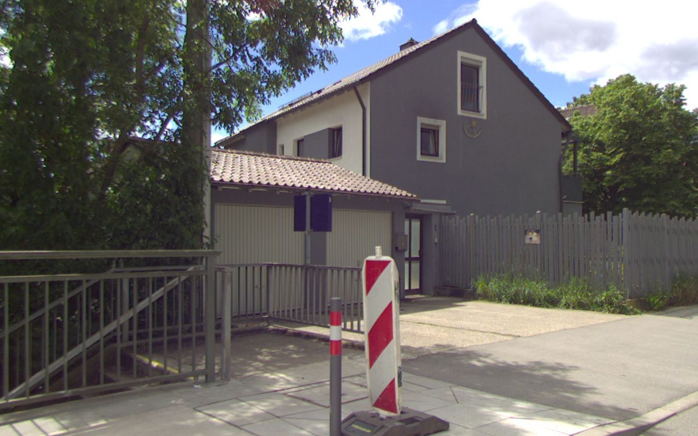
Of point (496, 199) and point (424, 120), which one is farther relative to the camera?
point (496, 199)

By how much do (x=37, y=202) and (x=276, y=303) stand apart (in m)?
3.39

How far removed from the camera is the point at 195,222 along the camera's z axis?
27.4 feet

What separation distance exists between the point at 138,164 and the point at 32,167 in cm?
135

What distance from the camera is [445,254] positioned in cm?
1499

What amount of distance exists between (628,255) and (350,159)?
8.86 meters

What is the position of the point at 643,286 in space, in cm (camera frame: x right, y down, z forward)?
(621, 138, 1181)

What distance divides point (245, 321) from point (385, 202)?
5159mm

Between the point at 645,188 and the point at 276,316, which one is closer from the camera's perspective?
the point at 276,316

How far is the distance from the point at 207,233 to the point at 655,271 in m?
9.51

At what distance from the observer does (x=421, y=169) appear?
1825 centimetres

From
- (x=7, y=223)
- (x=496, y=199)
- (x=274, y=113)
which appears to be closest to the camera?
(x=7, y=223)

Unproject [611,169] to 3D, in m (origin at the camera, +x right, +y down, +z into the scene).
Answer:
(18.24, -3.19, 39.17)

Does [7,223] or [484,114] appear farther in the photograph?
[484,114]

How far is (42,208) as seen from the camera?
6612 mm

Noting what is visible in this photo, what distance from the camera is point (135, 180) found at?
7.49 metres

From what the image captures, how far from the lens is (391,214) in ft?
45.7

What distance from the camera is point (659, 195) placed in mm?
37779

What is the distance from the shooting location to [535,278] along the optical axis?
13032 mm

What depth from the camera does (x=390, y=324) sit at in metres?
9.47

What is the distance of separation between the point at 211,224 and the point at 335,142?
10822 mm

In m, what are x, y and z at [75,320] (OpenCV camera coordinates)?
(-3.59, 1.29, 7.37)

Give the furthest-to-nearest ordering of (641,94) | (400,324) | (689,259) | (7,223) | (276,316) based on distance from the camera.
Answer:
(641,94) → (689,259) → (400,324) → (276,316) → (7,223)
